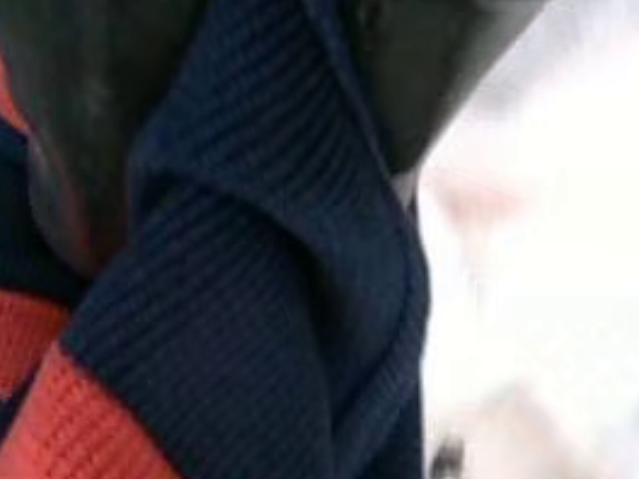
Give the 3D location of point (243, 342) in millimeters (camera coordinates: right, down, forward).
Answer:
(-5, 6, 57)

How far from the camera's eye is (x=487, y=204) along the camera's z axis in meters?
0.86

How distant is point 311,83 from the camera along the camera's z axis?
5.7cm

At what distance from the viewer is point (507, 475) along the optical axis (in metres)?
1.00

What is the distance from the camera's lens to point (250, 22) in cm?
5.7

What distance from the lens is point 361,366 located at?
65mm

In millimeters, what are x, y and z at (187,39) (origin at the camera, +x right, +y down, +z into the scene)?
(-8, -12, 59)

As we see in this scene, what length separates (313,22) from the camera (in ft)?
0.19

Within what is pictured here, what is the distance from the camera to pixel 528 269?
892 mm

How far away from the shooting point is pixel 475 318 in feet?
2.98

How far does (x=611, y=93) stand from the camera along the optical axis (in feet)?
2.70

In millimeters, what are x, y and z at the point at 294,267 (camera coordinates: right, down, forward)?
(-2, 2, 60)

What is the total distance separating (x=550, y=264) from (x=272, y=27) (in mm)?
860
